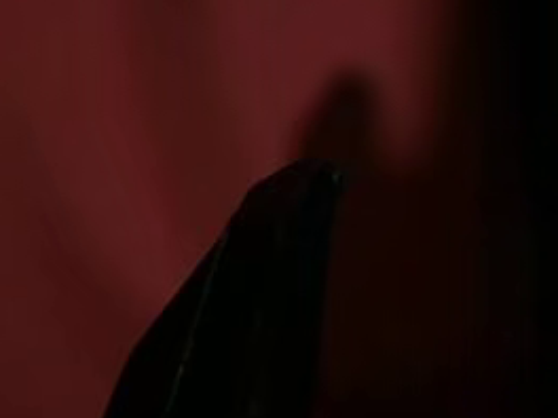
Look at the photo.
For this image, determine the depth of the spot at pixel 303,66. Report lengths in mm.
around 146 mm

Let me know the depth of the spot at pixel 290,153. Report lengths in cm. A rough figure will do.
around 15 cm

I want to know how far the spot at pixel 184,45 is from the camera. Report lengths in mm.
around 156 mm

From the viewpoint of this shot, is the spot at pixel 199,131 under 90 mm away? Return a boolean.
false

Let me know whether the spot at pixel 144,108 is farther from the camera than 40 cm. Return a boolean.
false

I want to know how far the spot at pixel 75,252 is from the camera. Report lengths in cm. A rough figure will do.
around 16 cm

